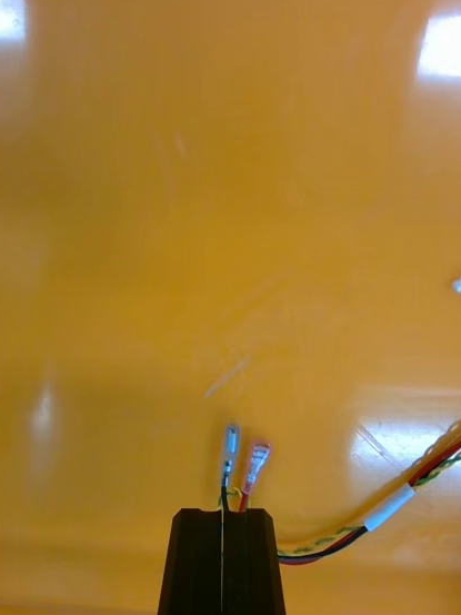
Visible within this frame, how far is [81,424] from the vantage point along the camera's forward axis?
0.164 meters

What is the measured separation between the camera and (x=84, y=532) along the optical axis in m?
0.187

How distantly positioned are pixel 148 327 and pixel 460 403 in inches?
4.41

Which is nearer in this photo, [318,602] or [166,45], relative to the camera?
[166,45]

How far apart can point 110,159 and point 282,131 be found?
0.049 meters

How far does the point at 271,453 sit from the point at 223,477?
0.022 metres

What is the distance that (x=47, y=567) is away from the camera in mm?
197

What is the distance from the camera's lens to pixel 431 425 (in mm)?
159

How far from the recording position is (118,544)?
0.189 m

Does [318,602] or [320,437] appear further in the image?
[318,602]

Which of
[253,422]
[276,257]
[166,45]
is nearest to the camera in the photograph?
[166,45]

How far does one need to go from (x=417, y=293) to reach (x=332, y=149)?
0.052 metres

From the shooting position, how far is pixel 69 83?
0.118 m

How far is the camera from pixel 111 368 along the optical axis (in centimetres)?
15.3

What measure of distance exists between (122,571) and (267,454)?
9.4 cm

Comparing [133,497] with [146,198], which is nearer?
[146,198]

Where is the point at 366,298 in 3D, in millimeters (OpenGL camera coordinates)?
(43, 3, -140)

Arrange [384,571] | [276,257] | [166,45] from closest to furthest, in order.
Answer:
[166,45], [276,257], [384,571]

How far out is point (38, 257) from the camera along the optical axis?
0.138 meters

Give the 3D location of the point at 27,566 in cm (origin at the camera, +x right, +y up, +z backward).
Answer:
(-9.3, -11.9, -19.7)

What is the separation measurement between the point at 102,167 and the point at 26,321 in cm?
6.0

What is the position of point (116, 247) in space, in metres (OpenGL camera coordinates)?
(-0.035, 0.019, -0.135)

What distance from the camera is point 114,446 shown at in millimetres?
167
